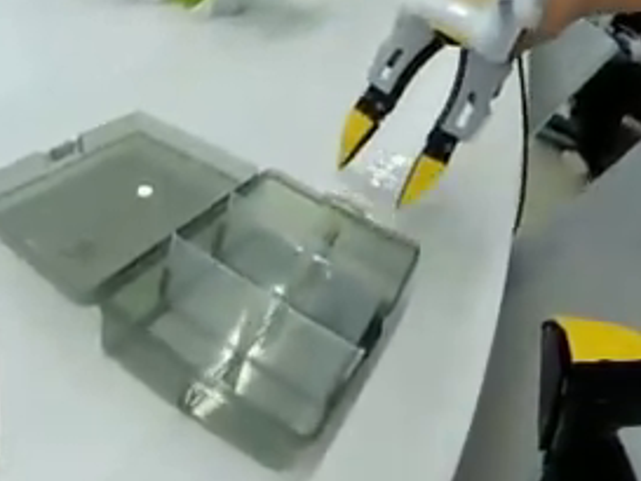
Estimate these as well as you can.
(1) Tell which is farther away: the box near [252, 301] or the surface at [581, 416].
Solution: the box near [252, 301]
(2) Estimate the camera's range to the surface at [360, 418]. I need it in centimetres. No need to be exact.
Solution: 26 centimetres
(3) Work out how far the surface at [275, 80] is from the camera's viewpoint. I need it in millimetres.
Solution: 548 millimetres
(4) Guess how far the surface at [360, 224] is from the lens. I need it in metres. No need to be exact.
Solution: 0.31 metres
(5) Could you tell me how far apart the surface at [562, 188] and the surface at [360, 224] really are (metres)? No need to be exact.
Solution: 2.34 metres
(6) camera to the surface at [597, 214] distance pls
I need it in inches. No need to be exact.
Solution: 14 inches
